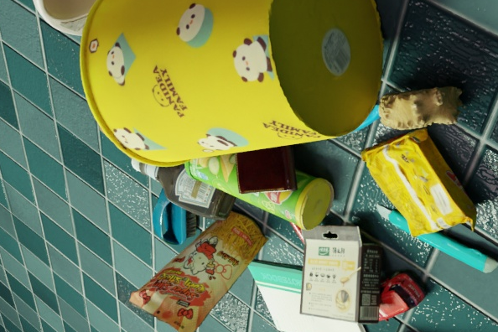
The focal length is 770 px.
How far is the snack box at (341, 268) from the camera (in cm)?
104.0
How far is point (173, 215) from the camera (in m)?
1.248
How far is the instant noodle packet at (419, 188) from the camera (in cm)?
87.0
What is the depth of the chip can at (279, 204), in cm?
105.7
